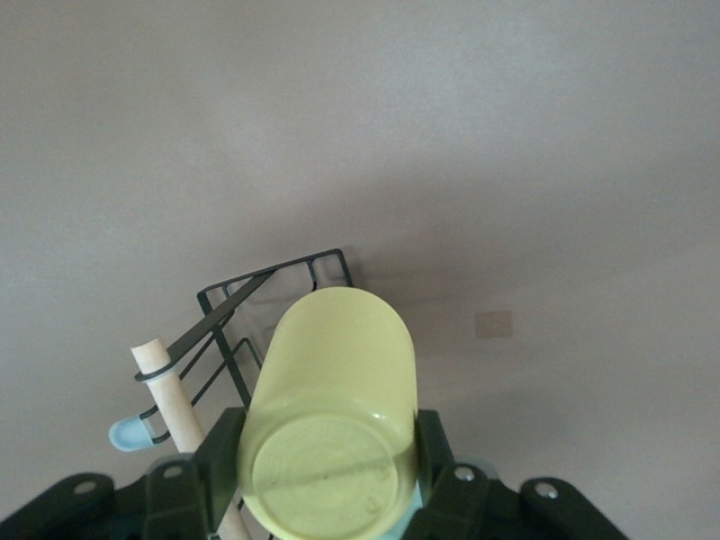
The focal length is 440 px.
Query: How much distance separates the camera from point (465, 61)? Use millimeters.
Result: approximately 307 millimetres
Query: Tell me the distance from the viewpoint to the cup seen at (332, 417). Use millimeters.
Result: approximately 124 millimetres
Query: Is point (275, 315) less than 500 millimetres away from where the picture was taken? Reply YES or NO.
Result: YES
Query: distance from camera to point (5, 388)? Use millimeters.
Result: approximately 433 millimetres
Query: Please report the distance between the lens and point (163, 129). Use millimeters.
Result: approximately 345 millimetres
